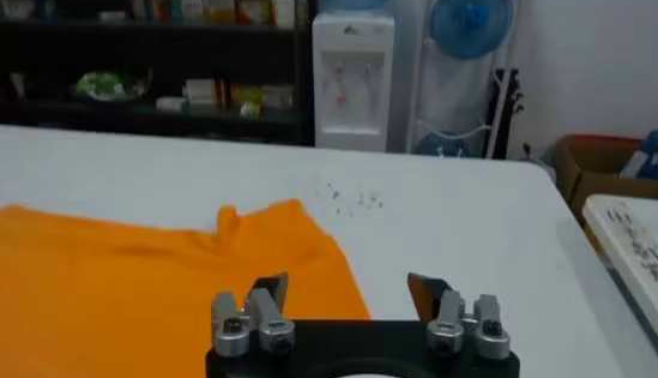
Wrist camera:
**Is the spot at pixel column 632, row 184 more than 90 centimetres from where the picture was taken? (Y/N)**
Y.

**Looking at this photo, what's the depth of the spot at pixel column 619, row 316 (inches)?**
Approximately 15.8 inches.

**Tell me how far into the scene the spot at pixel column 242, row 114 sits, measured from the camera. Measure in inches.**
68.3 inches.

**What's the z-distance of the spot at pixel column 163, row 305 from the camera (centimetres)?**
It's roughly 41.5 centimetres from the lens.

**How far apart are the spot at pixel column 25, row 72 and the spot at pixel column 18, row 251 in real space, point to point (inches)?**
Around 79.8 inches, point to point.

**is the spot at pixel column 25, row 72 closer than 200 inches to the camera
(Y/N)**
Y.

